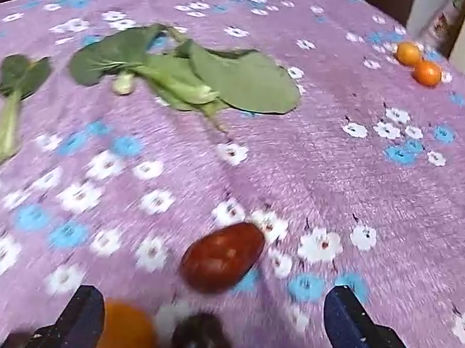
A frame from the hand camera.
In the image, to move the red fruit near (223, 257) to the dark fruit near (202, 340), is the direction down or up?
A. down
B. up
A
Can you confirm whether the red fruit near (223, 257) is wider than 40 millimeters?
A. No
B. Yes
A
